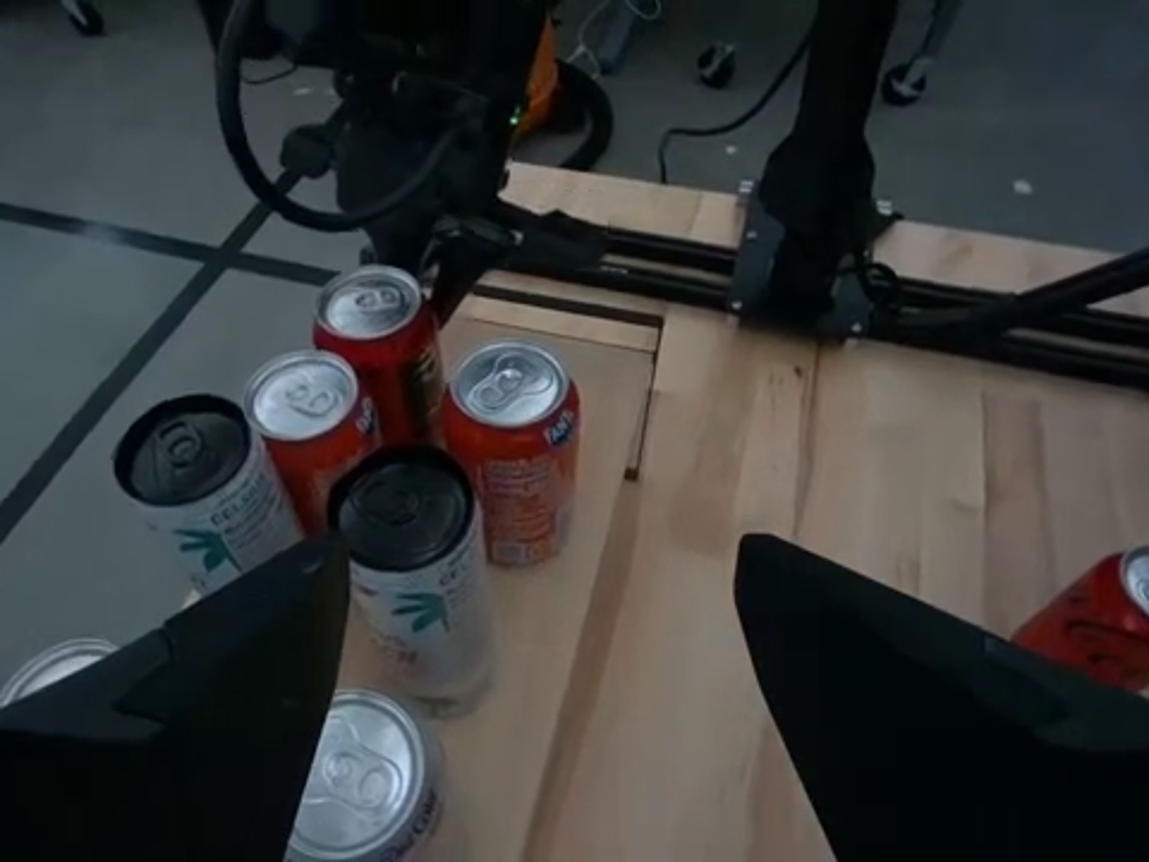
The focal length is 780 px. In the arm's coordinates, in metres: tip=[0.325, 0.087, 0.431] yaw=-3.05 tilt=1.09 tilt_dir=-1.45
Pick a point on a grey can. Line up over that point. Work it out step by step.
Grey can: at (369, 805)
Spot straight below the gripper: below the picture
Gap right in the picture: about -0.055 m
Gap up in the picture: about 0.020 m
Picture right, in the arm's axes = (cos(yaw), sin(yaw)) = (cos(-3.05), sin(-3.05)) = (-0.996, -0.091)
Picture up, in the arm's axes = (-sin(yaw), cos(yaw)) = (0.091, -0.996)
Move = gap right * picture right + gap up * picture up = -0.055 * (-0.996, -0.091) + 0.020 * (0.091, -0.996) = (0.057, -0.015) m
Goal = tip + move = (0.325, 0.087) + (0.057, -0.015) = (0.382, 0.072) m
Distance to move = sqrt(0.057^2 + (-0.015)^2) = 0.059 m
Lined up before the move (within 0.02 m)? 0.059 >= 0.02, so no
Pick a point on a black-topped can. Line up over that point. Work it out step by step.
Black-topped can: at (403, 506)
Spot straight below the gripper: below the picture
Gap right in the picture: about -0.046 m
Gap up in the picture: about 0.112 m
Picture right, in the arm's axes = (cos(yaw), sin(yaw)) = (cos(-3.05), sin(-3.05)) = (-0.996, -0.091)
Picture up, in the arm's axes = (-sin(yaw), cos(yaw)) = (0.091, -0.996)
Move = gap right * picture right + gap up * picture up = -0.046 * (-0.996, -0.091) + 0.112 * (0.091, -0.996) = (0.056, -0.107) m
Goal = tip + move = (0.325, 0.087) + (0.056, -0.107) = (0.381, -0.020) m
Distance to move = sqrt(0.056^2 + (-0.107)^2) = 0.121 m
Lined up before the move (within 0.02 m)? 0.121 >= 0.02, so no
